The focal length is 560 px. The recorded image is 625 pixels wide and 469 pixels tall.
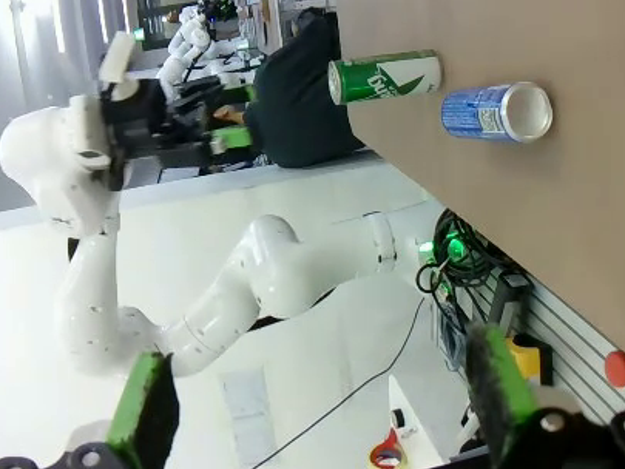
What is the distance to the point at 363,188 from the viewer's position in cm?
194.9

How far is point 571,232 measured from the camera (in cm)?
45.4

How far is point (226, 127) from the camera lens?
2.065 ft

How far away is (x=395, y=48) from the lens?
77.5cm

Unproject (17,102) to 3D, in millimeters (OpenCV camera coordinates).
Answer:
(-2060, -886, 3430)

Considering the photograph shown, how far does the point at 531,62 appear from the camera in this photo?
45.6cm

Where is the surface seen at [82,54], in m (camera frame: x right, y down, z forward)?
(-2.149, -1.637, 4.682)

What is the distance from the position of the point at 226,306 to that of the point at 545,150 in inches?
25.03

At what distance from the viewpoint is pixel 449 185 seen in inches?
27.56

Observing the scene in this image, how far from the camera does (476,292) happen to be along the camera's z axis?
3.098 ft

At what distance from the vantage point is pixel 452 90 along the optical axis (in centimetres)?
63.1

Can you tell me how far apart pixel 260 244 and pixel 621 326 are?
65.0 cm

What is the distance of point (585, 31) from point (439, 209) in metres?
0.674

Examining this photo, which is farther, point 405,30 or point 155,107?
point 405,30

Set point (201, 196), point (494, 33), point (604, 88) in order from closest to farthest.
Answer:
point (604, 88), point (494, 33), point (201, 196)

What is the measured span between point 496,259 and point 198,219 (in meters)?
1.222

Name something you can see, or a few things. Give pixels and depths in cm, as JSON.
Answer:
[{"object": "blue can", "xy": [499, 111], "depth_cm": 44.2}, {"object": "green can", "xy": [386, 79], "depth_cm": 62.7}]

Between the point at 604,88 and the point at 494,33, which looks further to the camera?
the point at 494,33
